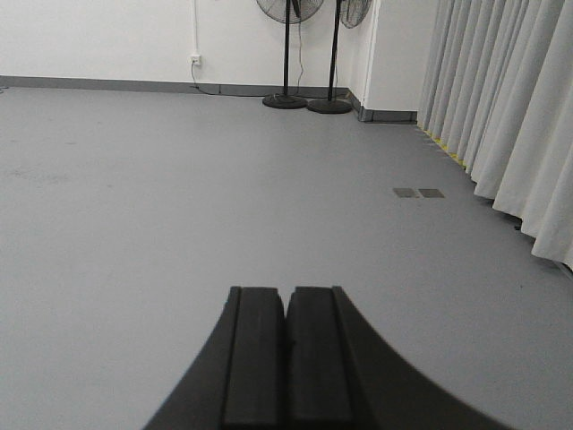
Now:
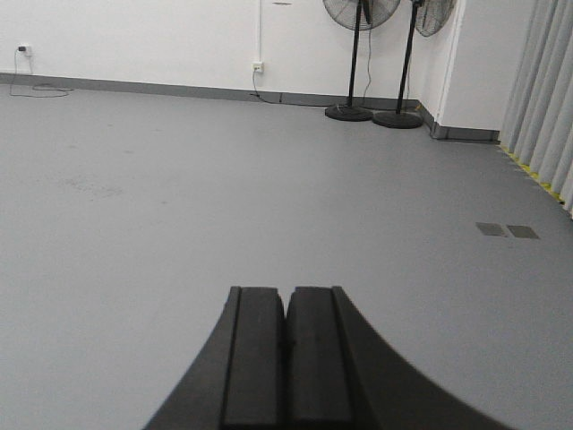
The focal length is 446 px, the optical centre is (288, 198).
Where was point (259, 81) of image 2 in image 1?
[197, 73]
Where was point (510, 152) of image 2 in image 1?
[425, 130]
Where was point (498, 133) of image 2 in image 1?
[416, 113]
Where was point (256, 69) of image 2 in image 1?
[194, 62]
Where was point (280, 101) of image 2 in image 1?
[220, 92]
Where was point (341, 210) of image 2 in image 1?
[277, 185]
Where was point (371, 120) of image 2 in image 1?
[305, 107]
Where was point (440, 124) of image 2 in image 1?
[365, 108]
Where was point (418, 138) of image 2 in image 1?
[348, 122]
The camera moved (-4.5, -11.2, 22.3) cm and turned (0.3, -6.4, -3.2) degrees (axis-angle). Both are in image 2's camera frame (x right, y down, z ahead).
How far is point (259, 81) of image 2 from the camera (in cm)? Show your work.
Same point in image 1: (197, 73)
Lens distortion: small
Corrected for the turn = (197, 73) rotated by (-0.3, 6.4, 3.2) degrees = (255, 74)
Parallax in y = 74 − 81 = -7 px, too small to triangulate
Estimated depth ≈ 384.0 cm
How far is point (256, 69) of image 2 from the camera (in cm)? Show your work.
Same point in image 1: (194, 62)
Lens distortion: small
Corrected for the turn = (194, 62) rotated by (-0.3, 6.4, 3.2) degrees = (253, 63)
Parallax in y = 63 − 69 = -6 px, too small to triangulate
Estimated depth ≈ 379.9 cm
